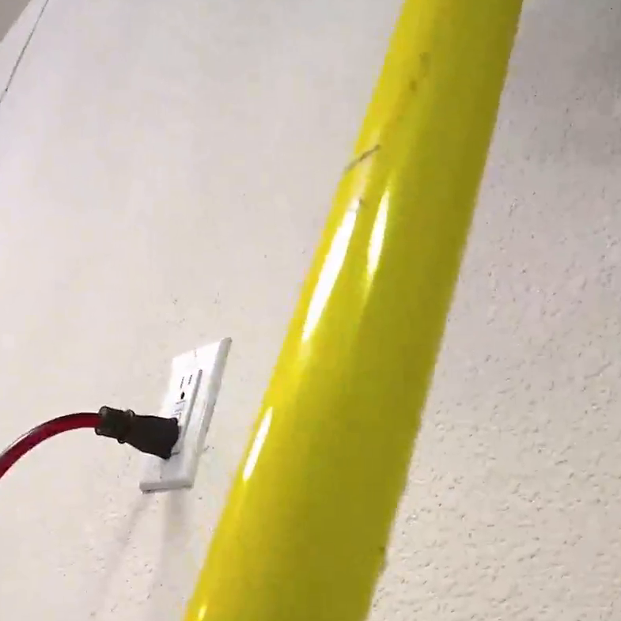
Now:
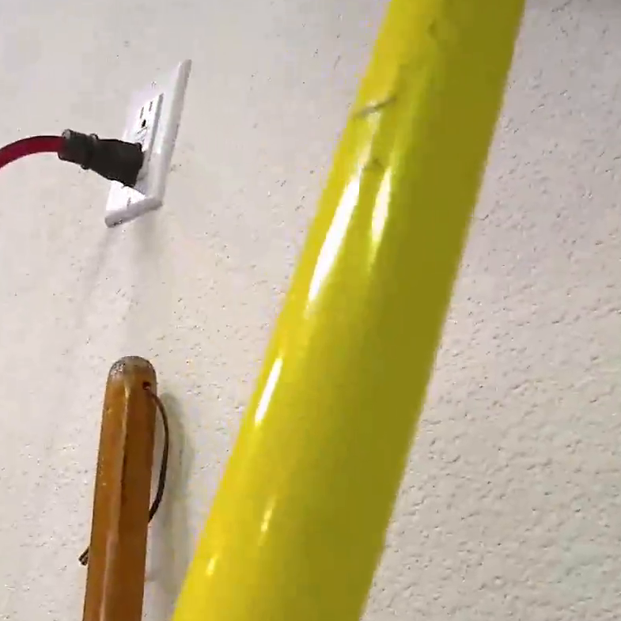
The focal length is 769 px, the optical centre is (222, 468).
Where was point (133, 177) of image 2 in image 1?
[167, 451]
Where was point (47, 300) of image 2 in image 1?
[80, 550]
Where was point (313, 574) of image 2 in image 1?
moved
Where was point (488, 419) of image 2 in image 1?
out of view
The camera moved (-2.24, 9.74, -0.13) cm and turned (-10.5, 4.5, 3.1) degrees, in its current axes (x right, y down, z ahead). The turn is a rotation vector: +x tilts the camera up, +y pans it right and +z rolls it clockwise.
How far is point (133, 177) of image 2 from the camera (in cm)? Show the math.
In image 1: (167, 451)
Lens distortion: small
With the camera's turn undone = (167, 451) rotated by (10.5, -4.5, -3.1) degrees = (99, 312)
Parallax in y = 312 - 177 = 135 px
Pixels from centre = 312 - 468 = -156 px
Depth = (focal length · move down - pixels from centre · move ahead) / parallax = (769 · 9.74 - (-156) · (-0.13)) / 135 = (7490.06 - 20.28) / 135 = 7469.78 / 135 = 55.3 cm
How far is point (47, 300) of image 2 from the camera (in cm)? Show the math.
In image 1: (80, 550)
Lens distortion: small
With the camera's turn undone = (80, 550) rotated by (10.5, -4.5, -3.1) degrees = (18, 418)
Parallax in y = 418 - 300 = 118 px
Pixels from centre = 418 - 468 = -50 px
Depth = (focal length · move down - pixels from centre · move ahead) / parallax = (769 · 9.74 - (-50) · (-0.13)) / 118 = (7490.06 - 6.5) / 118 = 7483.56 / 118 = 63.4 cm
